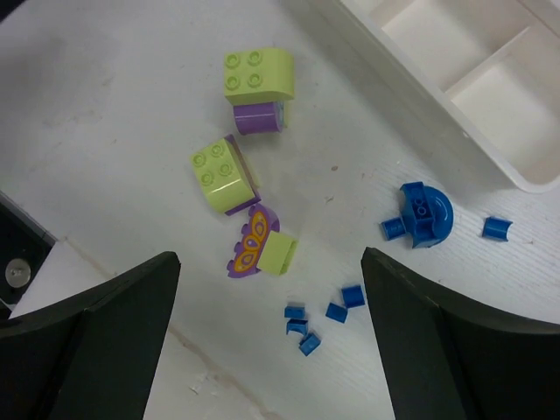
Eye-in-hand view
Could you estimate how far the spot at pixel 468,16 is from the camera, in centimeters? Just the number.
27.5
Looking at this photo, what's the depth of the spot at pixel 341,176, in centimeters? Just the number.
29.5
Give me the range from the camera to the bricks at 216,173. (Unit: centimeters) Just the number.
25.8
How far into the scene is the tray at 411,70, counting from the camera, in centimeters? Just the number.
22.9
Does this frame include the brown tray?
nope
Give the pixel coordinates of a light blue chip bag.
not visible
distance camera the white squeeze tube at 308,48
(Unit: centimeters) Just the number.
not in view
